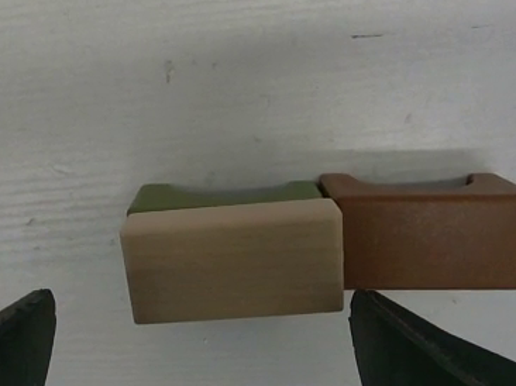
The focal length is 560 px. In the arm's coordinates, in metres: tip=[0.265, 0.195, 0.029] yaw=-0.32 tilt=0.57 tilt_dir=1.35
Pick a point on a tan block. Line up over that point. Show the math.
Tan block: pixel (251, 259)
Going straight down, the gripper lands at: (206, 291)
Gap right in the picture ≈ 0.011 m
Gap up in the picture ≈ 0.010 m
Picture right, in the arm's axes = (cos(yaw), sin(yaw)) = (cos(-0.32), sin(-0.32)) = (0.949, -0.315)
Picture up, in the arm's axes = (-sin(yaw), cos(yaw)) = (0.315, 0.949)
Move = gap right × picture right + gap up × picture up = 0.011 × (0.949, -0.315) + 0.010 × (0.315, 0.949) = (0.014, 0.006) m
Target = tip + move = (0.265, 0.195) + (0.014, 0.006) = (0.279, 0.201) m
Length of the move = √(0.014² + 0.006²) = 0.015 m
Lined up to begin with (within 0.02 m)? 0.015 < 0.02, so yes
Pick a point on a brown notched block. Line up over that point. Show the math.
Brown notched block: pixel (423, 237)
Going straight down, the gripper lands at: (206, 291)
Gap right in the picture ≈ 0.060 m
Gap up in the picture ≈ 0.013 m
Picture right, in the arm's axes = (cos(yaw), sin(yaw)) = (cos(-0.32), sin(-0.32)) = (0.949, -0.315)
Picture up, in the arm's axes = (-sin(yaw), cos(yaw)) = (0.315, 0.949)
Move = gap right × picture right + gap up × picture up = 0.060 × (0.949, -0.315) + 0.013 × (0.315, 0.949) = (0.061, -0.007) m
Target = tip + move = (0.265, 0.195) + (0.061, -0.007) = (0.326, 0.188) m
Length of the move = √(0.061² + (-0.007)²) = 0.061 m
Lined up to begin with (within 0.02 m)? 0.061 ≥ 0.02, so no
